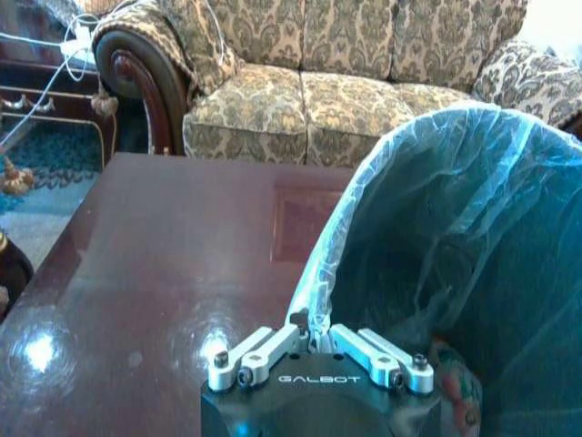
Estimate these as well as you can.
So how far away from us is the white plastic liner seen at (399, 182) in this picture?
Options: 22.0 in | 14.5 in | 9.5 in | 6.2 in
9.5 in

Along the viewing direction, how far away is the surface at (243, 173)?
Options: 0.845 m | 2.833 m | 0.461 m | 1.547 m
0.845 m

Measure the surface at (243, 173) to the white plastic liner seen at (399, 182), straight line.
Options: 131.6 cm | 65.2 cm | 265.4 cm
65.2 cm

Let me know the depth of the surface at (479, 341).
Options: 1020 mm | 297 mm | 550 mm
297 mm

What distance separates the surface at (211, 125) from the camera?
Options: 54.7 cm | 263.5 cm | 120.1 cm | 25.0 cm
120.1 cm

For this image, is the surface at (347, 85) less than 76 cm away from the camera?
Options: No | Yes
No

